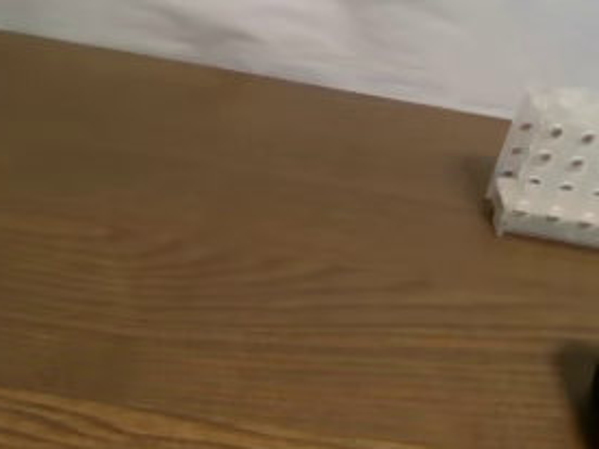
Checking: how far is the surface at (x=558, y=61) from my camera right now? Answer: 0.621 m.
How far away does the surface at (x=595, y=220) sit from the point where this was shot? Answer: That's 0.488 m.
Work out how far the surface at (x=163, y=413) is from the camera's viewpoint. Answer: 0.314 m or so.
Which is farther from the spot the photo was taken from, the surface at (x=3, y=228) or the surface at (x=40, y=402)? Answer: The more distant is the surface at (x=3, y=228).
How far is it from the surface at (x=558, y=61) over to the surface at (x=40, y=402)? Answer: Approximately 0.514 m.
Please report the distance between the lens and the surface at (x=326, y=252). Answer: Roughly 0.433 m.
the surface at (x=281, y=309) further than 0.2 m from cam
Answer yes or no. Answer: Yes
